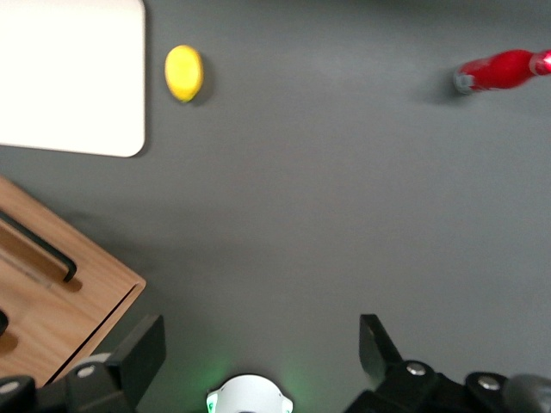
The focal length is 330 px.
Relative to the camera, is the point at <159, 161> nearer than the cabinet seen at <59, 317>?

nope

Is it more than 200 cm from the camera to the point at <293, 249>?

nope

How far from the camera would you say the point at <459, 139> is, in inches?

23.3 in

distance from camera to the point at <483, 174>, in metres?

0.610 m

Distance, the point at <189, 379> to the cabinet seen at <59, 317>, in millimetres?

367 mm

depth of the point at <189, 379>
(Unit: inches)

28.6 in

